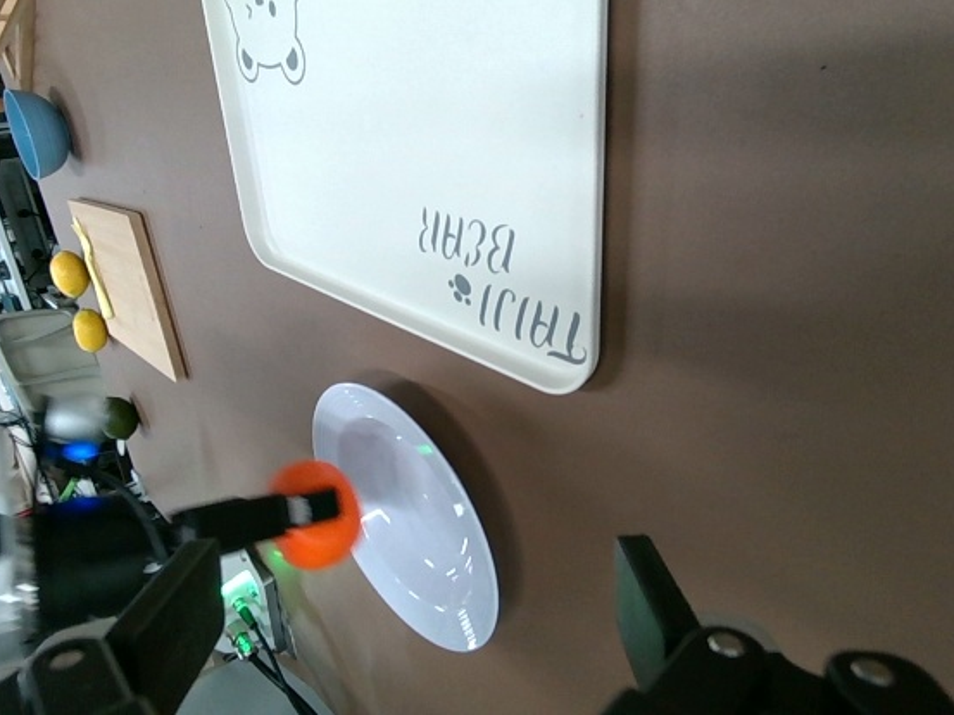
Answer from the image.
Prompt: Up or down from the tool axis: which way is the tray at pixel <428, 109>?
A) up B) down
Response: A) up

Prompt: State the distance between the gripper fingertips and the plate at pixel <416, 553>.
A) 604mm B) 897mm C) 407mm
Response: C) 407mm

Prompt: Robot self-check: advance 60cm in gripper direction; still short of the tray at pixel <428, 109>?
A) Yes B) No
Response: B) No

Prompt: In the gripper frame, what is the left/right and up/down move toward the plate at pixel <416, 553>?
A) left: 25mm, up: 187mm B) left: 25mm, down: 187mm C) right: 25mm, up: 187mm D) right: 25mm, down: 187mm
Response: B) left: 25mm, down: 187mm

